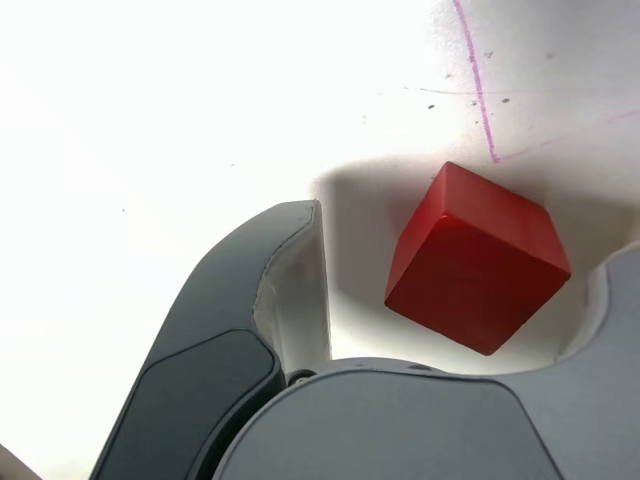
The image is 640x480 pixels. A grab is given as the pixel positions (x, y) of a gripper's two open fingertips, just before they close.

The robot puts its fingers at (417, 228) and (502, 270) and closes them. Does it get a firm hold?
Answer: No

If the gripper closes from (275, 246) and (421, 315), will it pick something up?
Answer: No

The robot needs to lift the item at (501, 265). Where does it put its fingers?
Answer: [[358, 208], [595, 269]]

